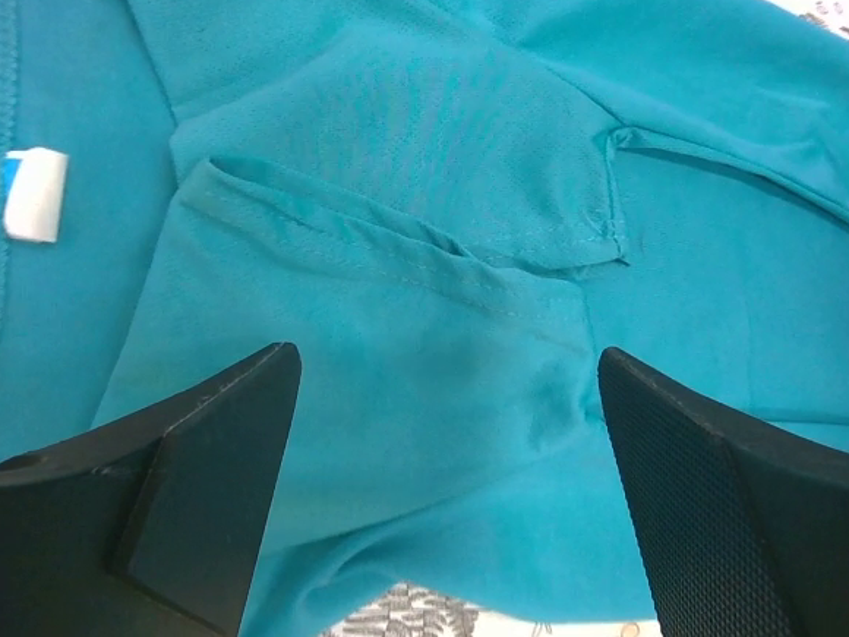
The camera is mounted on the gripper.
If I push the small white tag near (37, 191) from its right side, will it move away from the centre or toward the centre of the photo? Away from the centre.
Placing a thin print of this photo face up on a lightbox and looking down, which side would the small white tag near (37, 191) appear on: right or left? Left.
